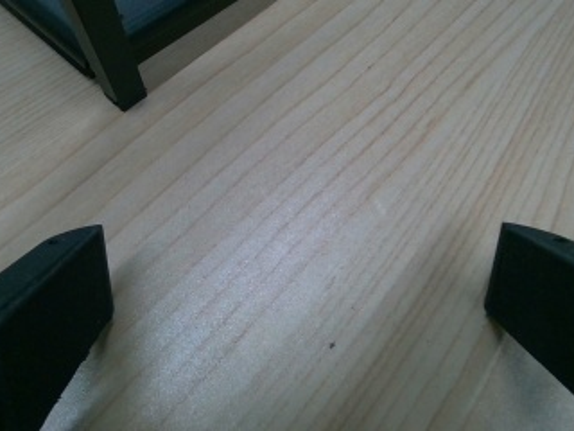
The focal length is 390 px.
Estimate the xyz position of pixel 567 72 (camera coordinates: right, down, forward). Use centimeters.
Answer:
(8.6, -4.4, 12.6)

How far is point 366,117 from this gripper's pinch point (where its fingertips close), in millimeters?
42

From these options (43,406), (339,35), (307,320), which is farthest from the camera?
(339,35)

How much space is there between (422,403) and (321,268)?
34mm

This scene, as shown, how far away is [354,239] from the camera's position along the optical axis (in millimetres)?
96

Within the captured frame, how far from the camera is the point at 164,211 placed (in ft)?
0.317

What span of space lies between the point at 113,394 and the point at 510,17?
16.4 cm

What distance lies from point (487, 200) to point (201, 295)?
0.248 feet

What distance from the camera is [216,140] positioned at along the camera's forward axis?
0.107 meters

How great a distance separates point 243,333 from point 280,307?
10mm

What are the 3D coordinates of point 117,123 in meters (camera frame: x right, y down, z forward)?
(-0.049, -0.027, 0.109)

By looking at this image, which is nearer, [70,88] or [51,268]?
[51,268]

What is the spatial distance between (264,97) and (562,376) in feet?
0.309

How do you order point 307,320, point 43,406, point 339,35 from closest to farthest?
1. point 43,406
2. point 307,320
3. point 339,35

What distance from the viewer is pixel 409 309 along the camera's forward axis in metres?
0.090

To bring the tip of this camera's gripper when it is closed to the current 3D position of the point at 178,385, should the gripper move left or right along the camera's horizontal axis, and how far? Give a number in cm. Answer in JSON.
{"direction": "left", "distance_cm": 2.3}

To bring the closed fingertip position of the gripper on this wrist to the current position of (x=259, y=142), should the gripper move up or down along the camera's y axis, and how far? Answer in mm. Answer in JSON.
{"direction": "up", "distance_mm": 28}

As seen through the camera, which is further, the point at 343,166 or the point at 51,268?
the point at 343,166

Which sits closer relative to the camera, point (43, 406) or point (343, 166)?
point (43, 406)

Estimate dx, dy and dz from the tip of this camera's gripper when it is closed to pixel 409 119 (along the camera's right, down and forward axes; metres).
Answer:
(0.034, -0.035, 0.001)

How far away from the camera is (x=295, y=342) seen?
8.5 centimetres

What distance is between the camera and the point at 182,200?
9.8cm

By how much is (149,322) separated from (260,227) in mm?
34

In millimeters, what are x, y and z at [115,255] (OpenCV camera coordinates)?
(-41, 10, 91)

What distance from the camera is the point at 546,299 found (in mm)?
71

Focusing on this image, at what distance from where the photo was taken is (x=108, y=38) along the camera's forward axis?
9.2 centimetres

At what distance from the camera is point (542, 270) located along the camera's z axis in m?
0.071
